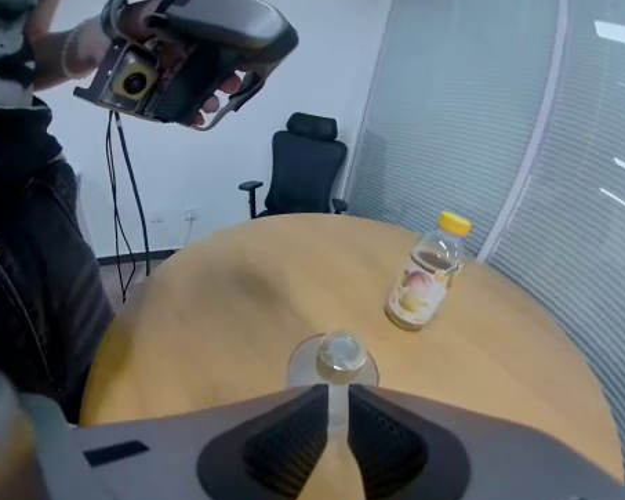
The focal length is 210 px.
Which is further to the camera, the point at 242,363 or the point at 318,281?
the point at 318,281

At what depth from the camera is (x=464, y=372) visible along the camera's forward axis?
21.0cm

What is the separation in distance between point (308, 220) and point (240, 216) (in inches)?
46.95

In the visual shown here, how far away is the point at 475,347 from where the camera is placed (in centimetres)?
25.4

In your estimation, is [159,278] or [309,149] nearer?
[159,278]

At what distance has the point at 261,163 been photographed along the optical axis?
4.968ft

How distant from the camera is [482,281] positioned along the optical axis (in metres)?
0.485

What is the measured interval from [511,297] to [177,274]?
2.625 ft

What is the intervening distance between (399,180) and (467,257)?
596 millimetres

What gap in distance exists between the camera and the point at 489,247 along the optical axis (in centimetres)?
62.5

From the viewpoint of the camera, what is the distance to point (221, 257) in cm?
37.0

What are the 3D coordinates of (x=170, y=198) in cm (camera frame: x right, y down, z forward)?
(-105.6, -40.3, 141.9)

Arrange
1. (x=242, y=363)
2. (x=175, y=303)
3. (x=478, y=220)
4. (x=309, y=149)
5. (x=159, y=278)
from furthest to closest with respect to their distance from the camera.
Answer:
(x=309, y=149) > (x=478, y=220) > (x=159, y=278) > (x=175, y=303) > (x=242, y=363)

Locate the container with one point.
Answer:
[341, 358]

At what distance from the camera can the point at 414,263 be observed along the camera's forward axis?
0.245m

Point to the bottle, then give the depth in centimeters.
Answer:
(424, 275), 23.4 centimeters

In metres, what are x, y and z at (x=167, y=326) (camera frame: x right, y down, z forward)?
(-0.179, 0.087, 0.219)

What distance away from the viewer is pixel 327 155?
1432 mm

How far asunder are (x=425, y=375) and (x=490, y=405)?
10.4 cm
